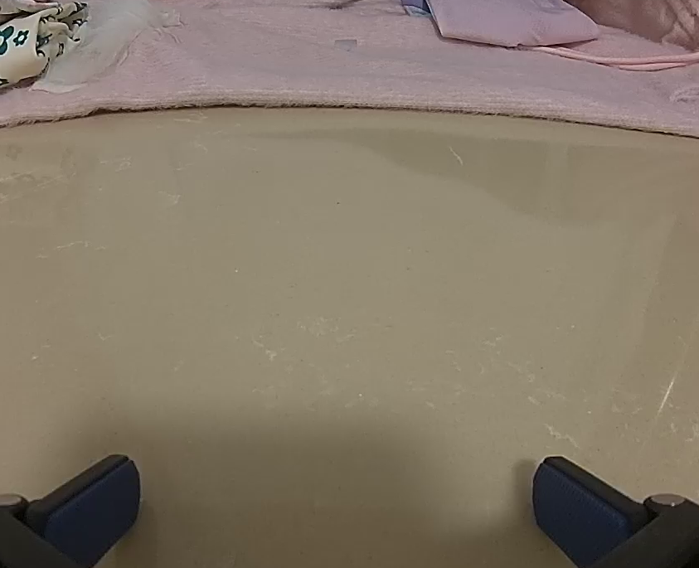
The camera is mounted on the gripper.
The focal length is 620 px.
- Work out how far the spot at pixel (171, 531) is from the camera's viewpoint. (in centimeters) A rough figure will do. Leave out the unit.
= 15
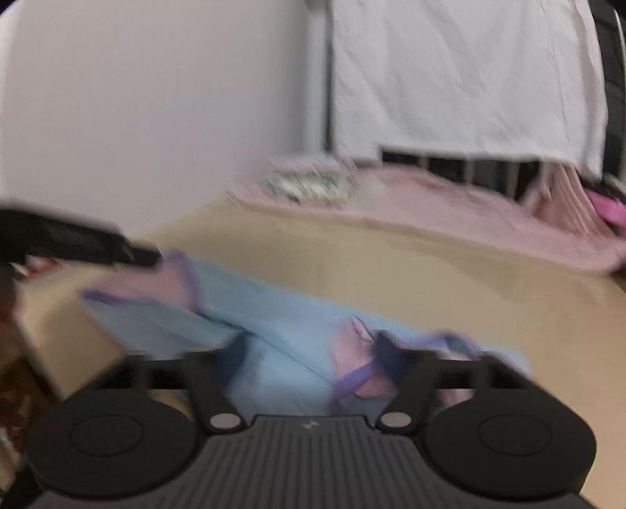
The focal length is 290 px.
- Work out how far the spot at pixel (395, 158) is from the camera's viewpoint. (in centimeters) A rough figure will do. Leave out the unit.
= 75
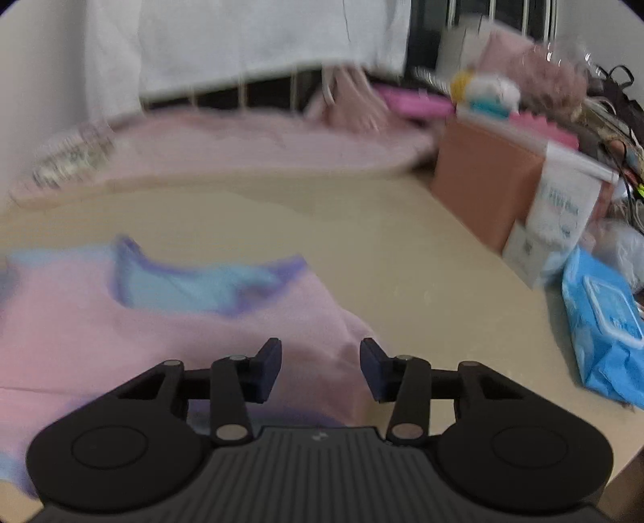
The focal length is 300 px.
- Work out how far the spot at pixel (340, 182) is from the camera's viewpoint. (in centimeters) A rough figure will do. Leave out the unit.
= 42
